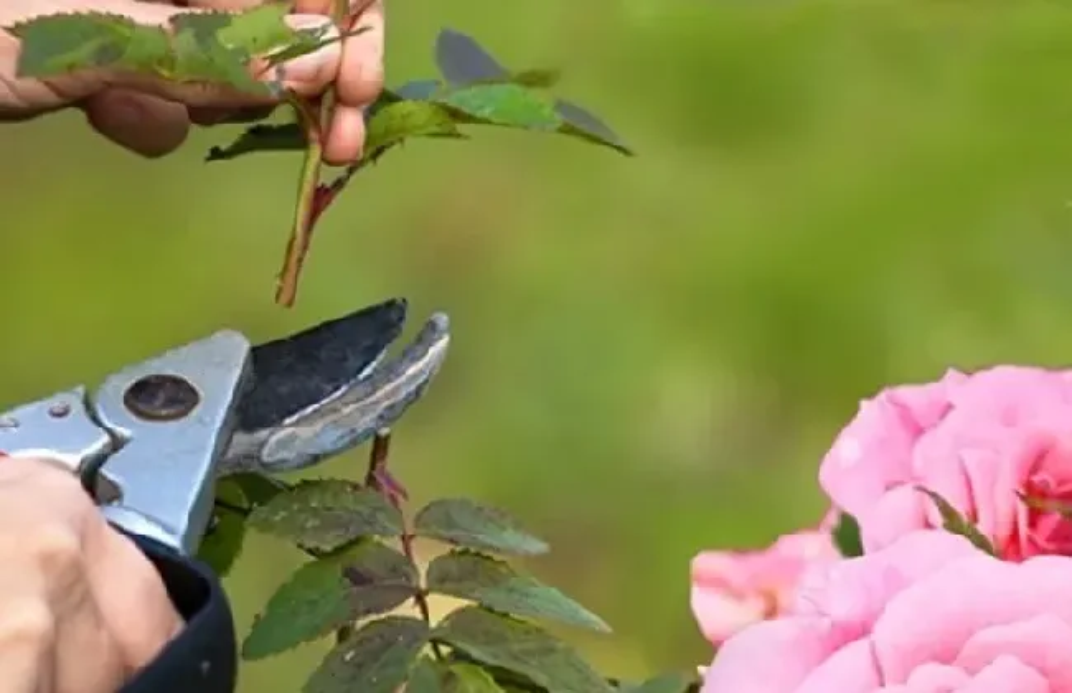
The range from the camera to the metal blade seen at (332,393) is 47.7 cm.
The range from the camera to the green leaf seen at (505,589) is 44.4 cm.
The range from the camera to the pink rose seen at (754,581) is 48.0 cm.
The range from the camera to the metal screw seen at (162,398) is 47.1 cm.
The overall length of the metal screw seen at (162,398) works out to 1.4 cm.
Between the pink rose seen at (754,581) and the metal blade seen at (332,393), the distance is 8.5 cm.
